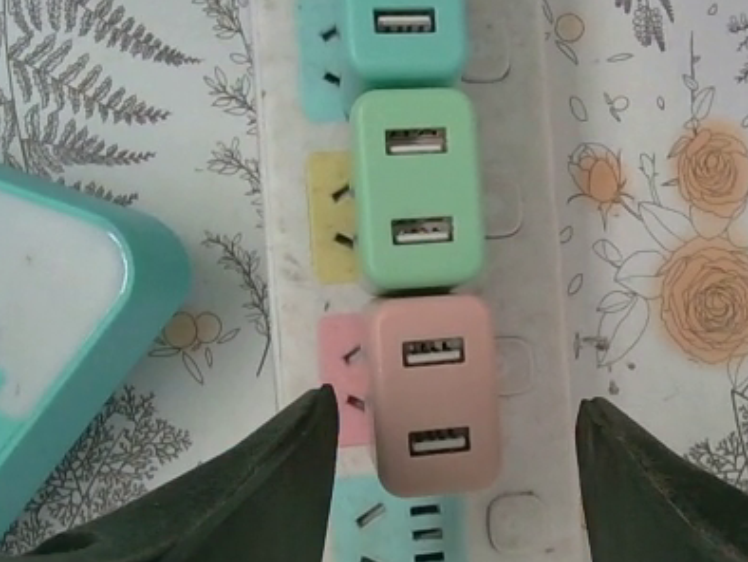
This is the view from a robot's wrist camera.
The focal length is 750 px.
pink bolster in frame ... no
pixel of the long white plastic power strip ... (523, 111)
pink square plug pixel ... (433, 395)
